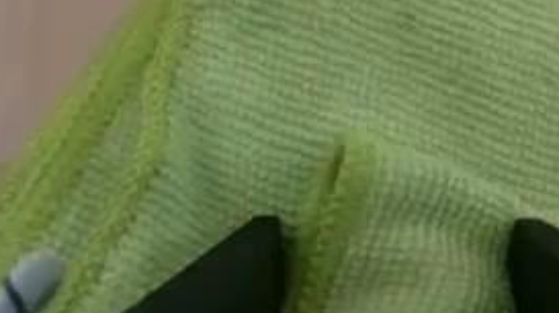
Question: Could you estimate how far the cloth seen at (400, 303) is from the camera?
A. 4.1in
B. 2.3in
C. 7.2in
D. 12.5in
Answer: A.

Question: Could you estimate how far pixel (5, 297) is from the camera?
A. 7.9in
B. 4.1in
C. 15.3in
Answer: B.

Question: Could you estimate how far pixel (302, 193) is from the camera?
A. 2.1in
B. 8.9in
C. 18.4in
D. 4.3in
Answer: D.

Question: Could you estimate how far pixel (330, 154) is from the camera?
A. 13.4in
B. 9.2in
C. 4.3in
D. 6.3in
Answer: C.

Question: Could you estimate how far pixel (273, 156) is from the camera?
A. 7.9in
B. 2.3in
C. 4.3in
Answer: C.

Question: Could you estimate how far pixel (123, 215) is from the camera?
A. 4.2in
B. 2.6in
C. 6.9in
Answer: A.

